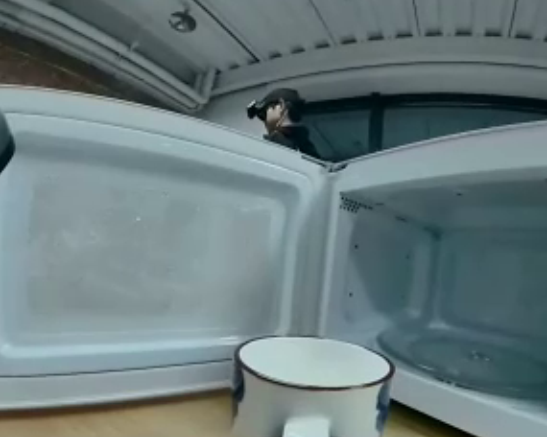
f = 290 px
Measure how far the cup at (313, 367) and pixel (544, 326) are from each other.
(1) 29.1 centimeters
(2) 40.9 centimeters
2

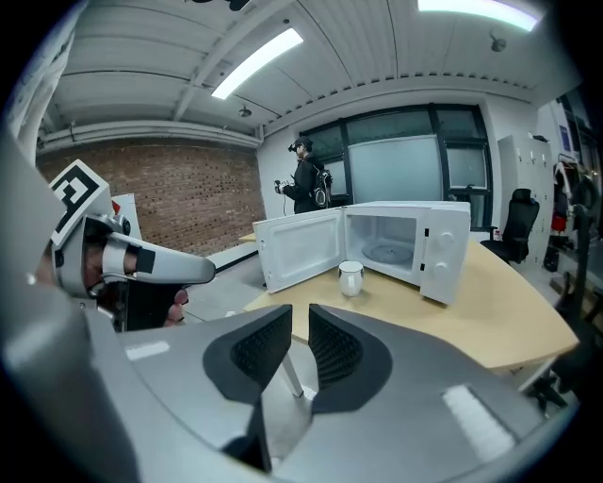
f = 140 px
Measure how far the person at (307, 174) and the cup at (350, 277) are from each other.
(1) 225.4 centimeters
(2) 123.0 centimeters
2

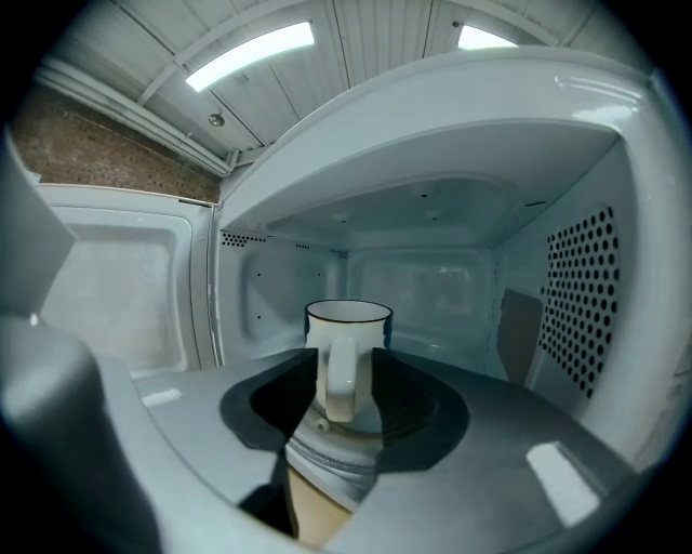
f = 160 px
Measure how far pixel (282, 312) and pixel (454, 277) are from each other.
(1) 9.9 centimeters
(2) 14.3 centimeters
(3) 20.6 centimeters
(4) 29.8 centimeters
4

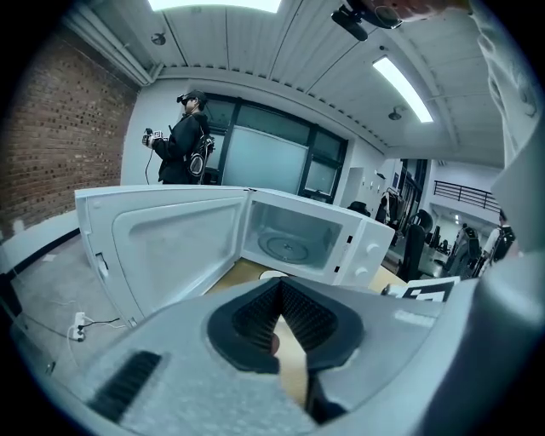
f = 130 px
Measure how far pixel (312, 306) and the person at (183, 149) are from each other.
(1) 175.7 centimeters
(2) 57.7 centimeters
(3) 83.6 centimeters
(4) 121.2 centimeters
4

